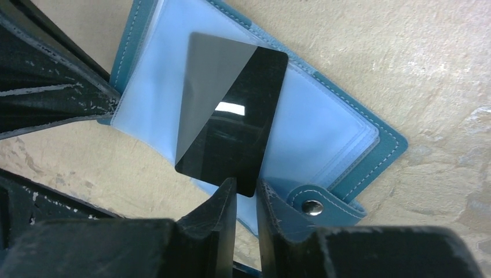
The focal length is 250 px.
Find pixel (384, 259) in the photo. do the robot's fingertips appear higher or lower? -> higher
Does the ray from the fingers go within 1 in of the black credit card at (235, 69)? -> no
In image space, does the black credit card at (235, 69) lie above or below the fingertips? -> above
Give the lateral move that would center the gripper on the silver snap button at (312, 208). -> 34 mm right
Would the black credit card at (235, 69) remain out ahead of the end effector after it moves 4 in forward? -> no
